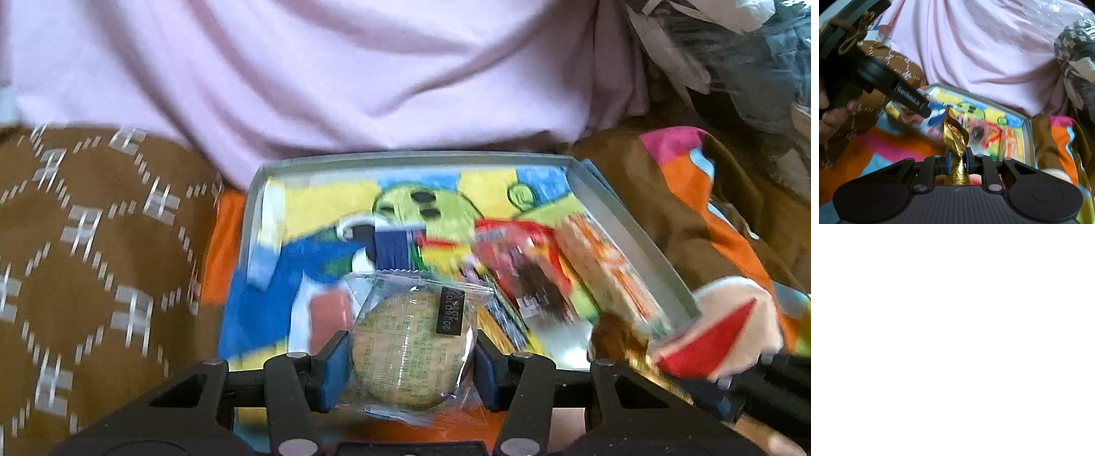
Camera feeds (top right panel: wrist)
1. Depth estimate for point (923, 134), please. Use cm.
24.4 centimeters
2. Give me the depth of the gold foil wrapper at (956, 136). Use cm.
13.7 centimeters
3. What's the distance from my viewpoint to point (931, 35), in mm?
427 millimeters
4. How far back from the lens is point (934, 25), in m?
0.422 meters
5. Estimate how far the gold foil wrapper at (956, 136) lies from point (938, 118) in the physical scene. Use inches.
7.1 inches
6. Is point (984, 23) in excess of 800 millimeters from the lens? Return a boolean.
false
